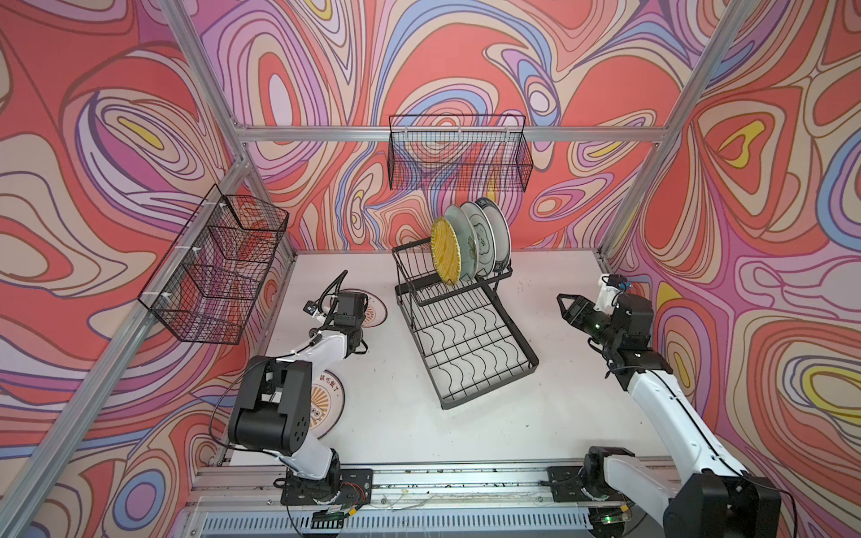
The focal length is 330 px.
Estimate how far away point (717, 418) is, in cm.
77.8
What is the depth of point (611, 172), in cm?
103.1
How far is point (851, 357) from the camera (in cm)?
52.4
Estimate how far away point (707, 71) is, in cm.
78.0
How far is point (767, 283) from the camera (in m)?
0.655
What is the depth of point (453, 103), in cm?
87.9
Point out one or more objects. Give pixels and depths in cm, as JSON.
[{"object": "yellow green woven bamboo tray", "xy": [444, 248], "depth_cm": 86.7}, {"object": "pale green flower plate", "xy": [460, 223], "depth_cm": 82.5}, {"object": "white plate with clover emblem", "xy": [486, 258], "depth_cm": 84.8}, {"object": "black metal dish rack", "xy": [480, 344], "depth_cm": 96.5}, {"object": "aluminium base rail", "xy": [547, 499], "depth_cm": 74.7}]
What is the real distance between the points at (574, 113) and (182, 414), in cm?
122.3
